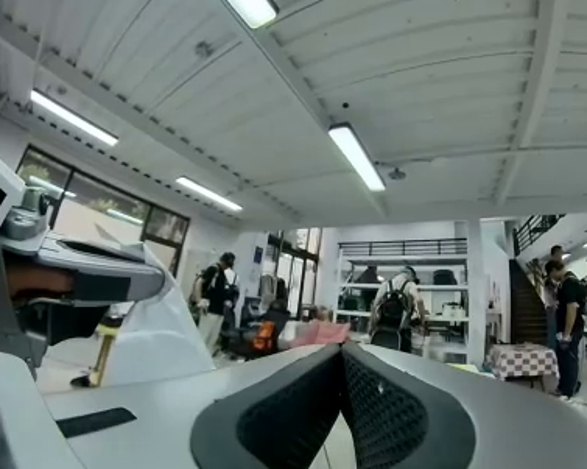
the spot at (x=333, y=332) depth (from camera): 10.3 ft
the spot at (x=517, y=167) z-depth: 5.9 ft
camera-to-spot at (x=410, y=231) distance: 18.0 ft
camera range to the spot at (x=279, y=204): 15.2 ft
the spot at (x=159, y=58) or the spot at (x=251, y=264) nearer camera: the spot at (x=159, y=58)
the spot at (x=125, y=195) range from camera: 14.1 ft
